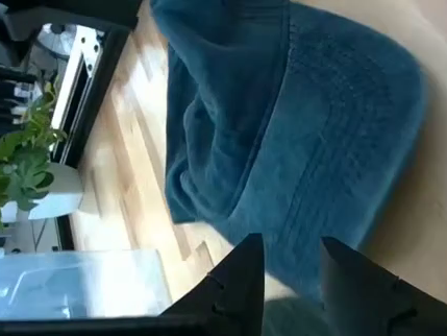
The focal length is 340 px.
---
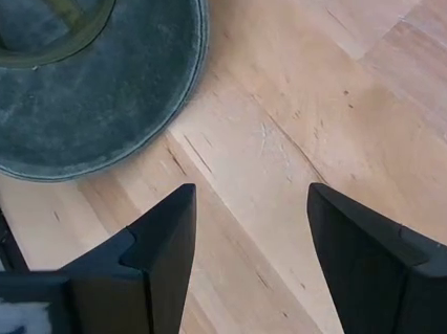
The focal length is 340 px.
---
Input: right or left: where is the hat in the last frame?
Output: left
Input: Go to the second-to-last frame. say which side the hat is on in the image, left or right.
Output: right
